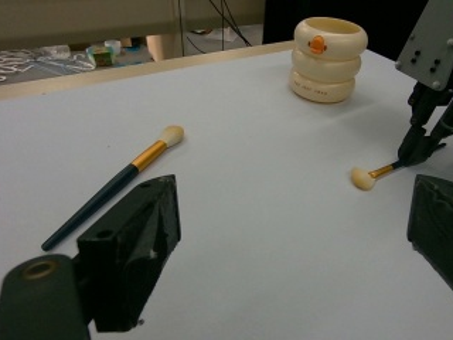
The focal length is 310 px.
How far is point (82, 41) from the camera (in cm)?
147.2
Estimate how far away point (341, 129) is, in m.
0.407
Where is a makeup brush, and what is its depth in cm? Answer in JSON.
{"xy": [171, 136], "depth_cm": 33.9}
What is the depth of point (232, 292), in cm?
22.2
